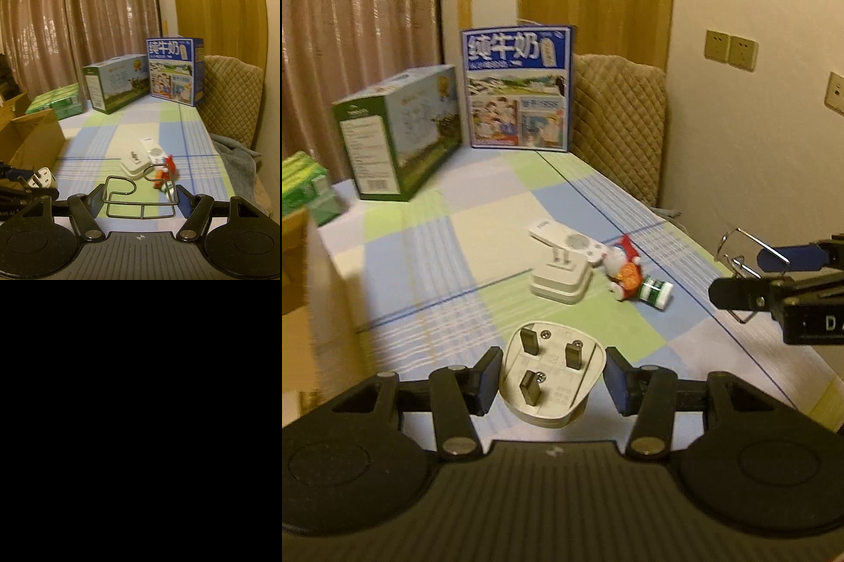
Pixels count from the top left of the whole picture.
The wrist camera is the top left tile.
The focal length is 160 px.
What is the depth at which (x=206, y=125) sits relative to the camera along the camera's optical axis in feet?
2.48

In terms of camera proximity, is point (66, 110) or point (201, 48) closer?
point (201, 48)

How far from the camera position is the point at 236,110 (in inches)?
27.48

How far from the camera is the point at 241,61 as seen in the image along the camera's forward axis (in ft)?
1.93

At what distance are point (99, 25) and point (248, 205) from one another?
67.19 inches

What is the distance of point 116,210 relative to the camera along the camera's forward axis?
29.6 cm

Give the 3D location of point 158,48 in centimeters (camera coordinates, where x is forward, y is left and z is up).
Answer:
(58.0, -7.3, 37.3)

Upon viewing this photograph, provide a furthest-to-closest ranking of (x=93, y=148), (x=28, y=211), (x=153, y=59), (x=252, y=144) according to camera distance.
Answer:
(x=252, y=144)
(x=153, y=59)
(x=93, y=148)
(x=28, y=211)

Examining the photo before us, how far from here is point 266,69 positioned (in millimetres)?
608

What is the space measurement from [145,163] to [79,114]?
464 mm

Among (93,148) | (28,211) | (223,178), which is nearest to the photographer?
(28,211)

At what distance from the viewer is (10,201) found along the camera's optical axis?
0.336 feet

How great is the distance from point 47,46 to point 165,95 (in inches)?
59.25

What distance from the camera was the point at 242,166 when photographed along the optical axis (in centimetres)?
61.5

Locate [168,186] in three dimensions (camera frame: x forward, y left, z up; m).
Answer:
(0.297, -0.056, -0.089)

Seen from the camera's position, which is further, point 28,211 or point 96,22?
point 96,22

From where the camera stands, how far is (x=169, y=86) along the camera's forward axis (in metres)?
0.65

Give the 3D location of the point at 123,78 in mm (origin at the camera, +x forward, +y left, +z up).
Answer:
(631, 66, 255)

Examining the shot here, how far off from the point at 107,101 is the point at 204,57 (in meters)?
0.43

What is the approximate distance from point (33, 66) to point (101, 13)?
96.1 cm

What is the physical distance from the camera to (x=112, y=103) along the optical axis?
24.98 inches

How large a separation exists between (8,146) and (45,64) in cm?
144.7
